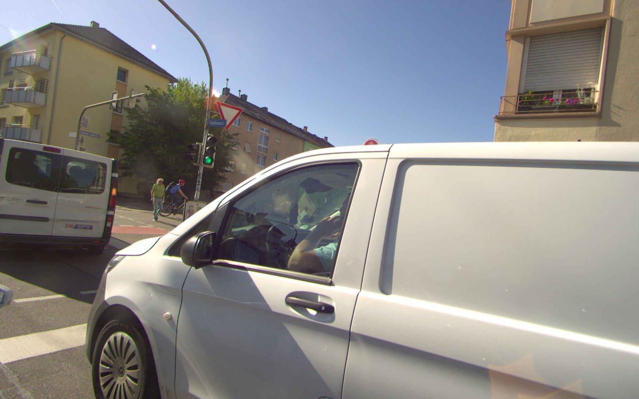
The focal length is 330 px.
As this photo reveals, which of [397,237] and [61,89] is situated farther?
[61,89]

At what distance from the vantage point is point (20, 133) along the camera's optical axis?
25.2 meters

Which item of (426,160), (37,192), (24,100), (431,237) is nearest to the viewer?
(426,160)

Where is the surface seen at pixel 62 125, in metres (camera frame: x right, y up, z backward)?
(-20.69, 6.36, -26.27)

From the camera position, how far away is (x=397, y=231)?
1.58 m

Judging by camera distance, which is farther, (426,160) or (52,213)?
(52,213)

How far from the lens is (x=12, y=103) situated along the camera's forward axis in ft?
85.4

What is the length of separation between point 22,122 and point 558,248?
128 feet

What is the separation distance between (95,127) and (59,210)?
28.0m

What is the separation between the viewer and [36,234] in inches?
216

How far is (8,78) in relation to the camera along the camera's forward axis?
30.9 meters

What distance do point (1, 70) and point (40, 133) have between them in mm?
13766

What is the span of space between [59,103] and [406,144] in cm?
3341

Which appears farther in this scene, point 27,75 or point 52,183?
point 27,75

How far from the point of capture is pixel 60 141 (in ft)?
86.2

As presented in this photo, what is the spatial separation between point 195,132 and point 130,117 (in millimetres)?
5725

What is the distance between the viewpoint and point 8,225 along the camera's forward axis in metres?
5.24

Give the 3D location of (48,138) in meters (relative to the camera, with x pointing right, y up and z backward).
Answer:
(-21.29, 5.29, -25.66)

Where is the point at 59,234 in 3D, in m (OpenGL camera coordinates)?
(-4.54, -0.44, -5.70)

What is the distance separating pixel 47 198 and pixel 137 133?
79.0ft

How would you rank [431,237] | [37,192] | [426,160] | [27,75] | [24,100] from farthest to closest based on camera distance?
1. [27,75]
2. [24,100]
3. [37,192]
4. [431,237]
5. [426,160]

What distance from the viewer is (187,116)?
27.9 m

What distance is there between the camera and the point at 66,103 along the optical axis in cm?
2642
